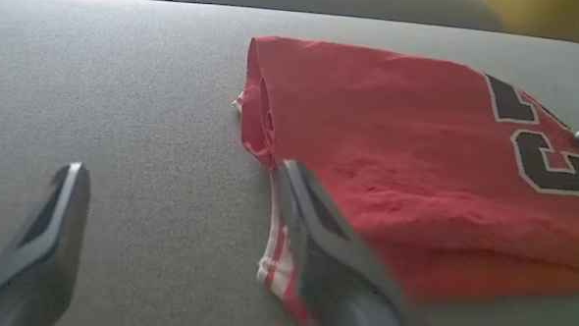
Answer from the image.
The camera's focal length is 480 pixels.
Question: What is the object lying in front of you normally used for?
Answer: It is a garment, normally worn as clothing.

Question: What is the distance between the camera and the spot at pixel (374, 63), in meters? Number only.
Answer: 0.327

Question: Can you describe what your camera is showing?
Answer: A red garment with dark, white-outlined lettering or numbers lies on a gray surface, with two gripper fingers in the foreground.

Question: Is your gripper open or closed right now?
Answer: It is open.

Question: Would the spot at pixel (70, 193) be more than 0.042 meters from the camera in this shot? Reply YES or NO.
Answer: YES.

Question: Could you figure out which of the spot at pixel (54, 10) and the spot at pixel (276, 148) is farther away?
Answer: spot at pixel (54, 10)

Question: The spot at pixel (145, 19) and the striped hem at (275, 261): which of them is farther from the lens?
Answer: spot at pixel (145, 19)

